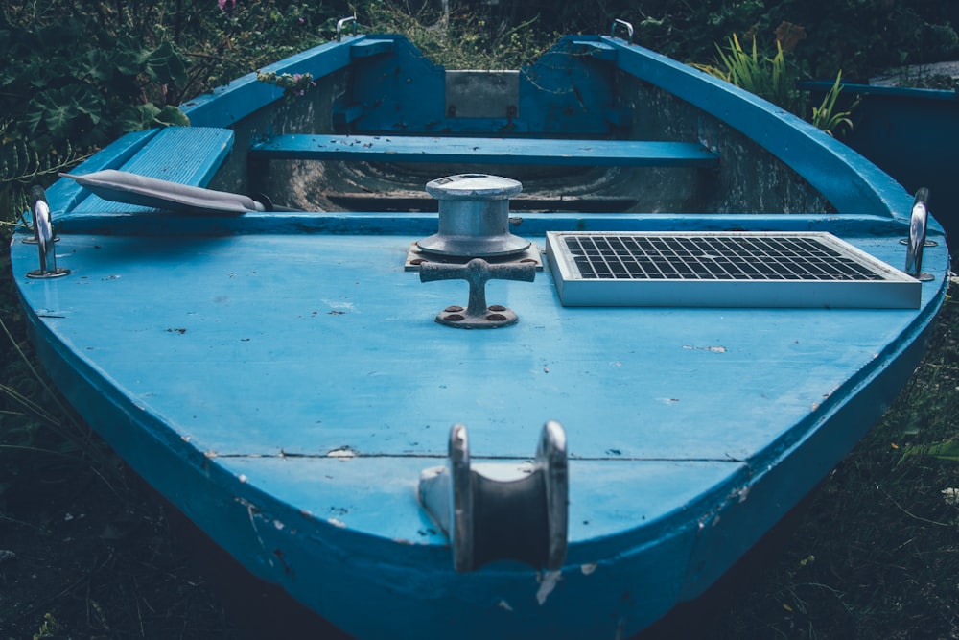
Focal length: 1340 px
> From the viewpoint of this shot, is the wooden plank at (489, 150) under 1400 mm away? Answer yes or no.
no
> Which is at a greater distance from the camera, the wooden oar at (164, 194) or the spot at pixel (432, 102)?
spot at pixel (432, 102)
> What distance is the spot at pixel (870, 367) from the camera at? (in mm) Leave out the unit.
1633
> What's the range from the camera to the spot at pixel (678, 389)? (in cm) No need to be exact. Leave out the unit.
157
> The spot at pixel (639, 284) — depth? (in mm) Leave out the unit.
1787
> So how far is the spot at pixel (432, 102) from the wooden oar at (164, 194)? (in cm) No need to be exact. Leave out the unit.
239
